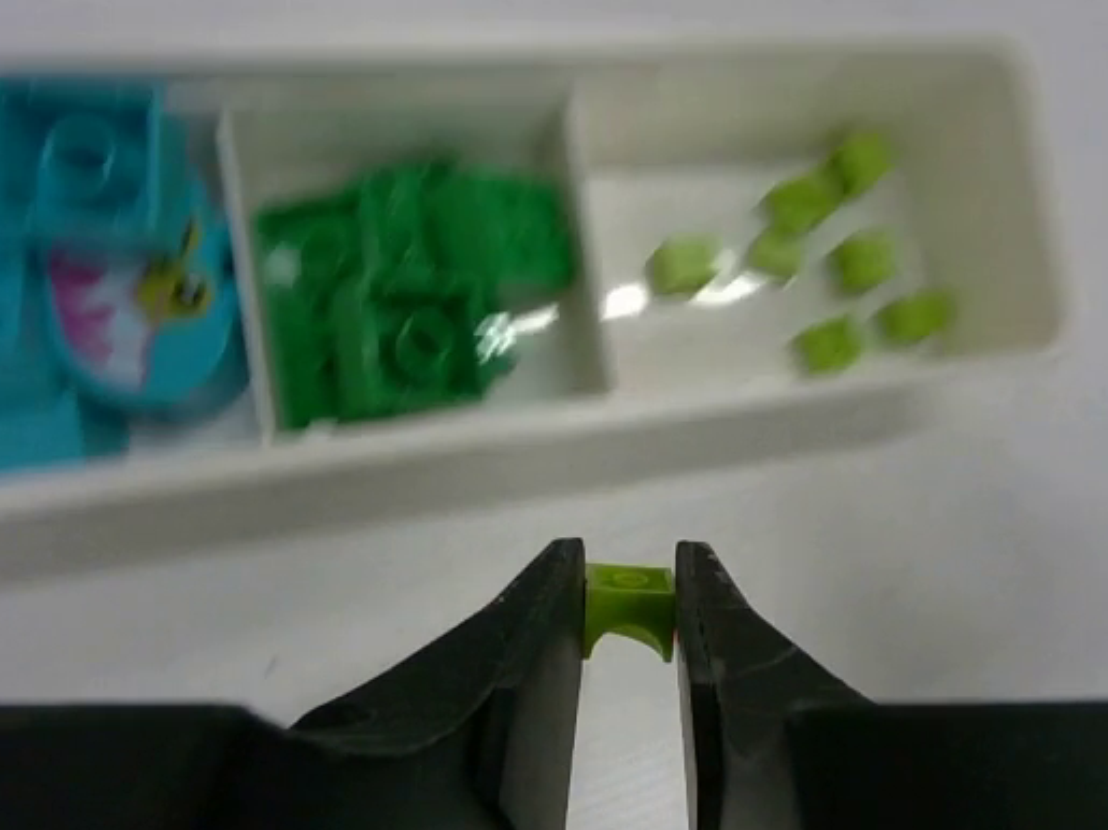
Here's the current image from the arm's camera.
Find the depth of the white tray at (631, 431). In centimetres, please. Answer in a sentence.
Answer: The estimated depth of the white tray at (631, 431) from the camera is 27.2 centimetres.
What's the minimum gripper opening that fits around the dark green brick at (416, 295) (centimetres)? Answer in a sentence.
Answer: For the dark green brick at (416, 295), the width is 3.7 centimetres.
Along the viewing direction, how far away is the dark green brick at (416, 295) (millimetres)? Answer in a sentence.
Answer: The camera is separated from the dark green brick at (416, 295) by 230 millimetres.
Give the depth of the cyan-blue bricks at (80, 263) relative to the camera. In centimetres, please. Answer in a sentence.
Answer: The z-distance from the camera to the cyan-blue bricks at (80, 263) is 19.7 centimetres.
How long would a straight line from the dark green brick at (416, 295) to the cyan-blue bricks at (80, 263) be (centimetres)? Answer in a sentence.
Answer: The dark green brick at (416, 295) and the cyan-blue bricks at (80, 263) are 7.7 centimetres apart.
